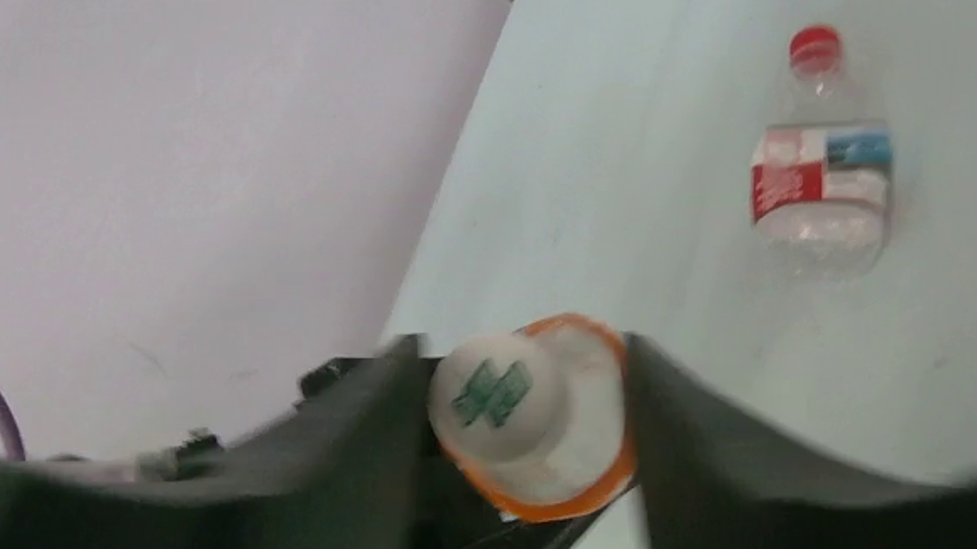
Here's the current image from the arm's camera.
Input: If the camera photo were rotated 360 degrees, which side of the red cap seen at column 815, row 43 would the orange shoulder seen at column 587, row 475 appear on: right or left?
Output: left
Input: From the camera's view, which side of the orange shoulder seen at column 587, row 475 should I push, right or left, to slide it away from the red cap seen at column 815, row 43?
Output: right
